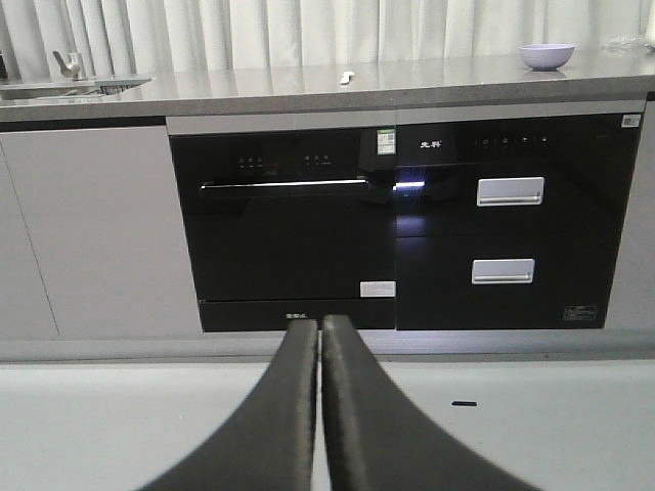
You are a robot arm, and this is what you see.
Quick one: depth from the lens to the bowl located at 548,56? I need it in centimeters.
around 127.4 centimeters
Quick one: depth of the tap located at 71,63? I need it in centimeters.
around 168.5 centimeters
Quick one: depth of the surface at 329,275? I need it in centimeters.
around 143.7 centimeters
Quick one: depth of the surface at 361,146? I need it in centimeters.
around 128.3 centimeters
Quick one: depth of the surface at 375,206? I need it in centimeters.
around 134.5 centimeters
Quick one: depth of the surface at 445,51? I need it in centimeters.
around 175.9 centimeters
